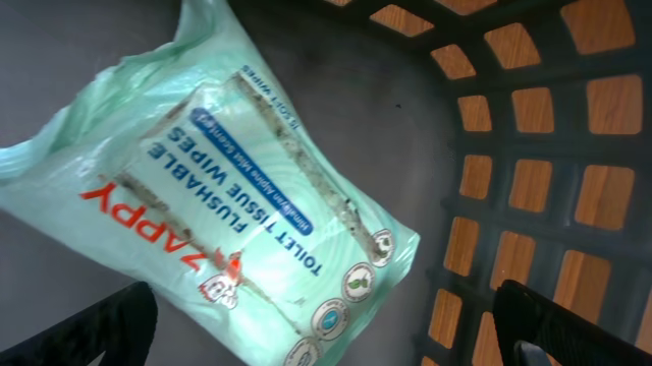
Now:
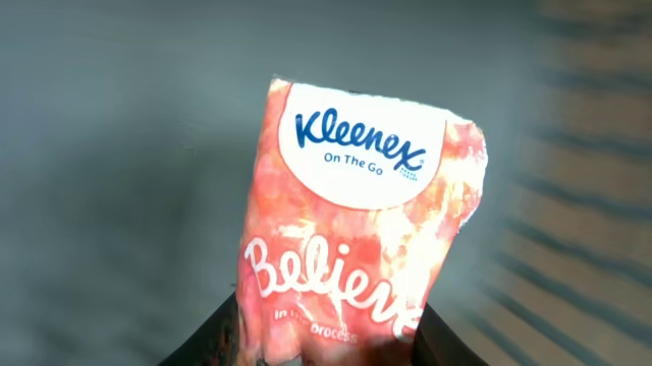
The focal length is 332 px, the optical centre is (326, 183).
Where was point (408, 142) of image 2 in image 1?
moved
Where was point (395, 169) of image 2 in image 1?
moved
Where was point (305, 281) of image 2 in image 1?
moved
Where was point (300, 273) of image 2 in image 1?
moved
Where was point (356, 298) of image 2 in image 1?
moved
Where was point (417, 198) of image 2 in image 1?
moved
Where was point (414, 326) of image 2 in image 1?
on the gripper
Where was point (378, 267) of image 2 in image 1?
moved
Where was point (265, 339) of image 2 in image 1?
moved
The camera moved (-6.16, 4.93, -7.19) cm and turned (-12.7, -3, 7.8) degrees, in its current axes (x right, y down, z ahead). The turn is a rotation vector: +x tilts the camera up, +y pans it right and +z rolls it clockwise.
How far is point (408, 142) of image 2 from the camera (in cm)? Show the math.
Same point in image 1: it moved, so can't triangulate
Estimated depth ≈ 7.5 cm
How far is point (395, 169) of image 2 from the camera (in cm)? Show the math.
Same point in image 1: it moved, so can't triangulate
Estimated depth ≈ 7.4 cm
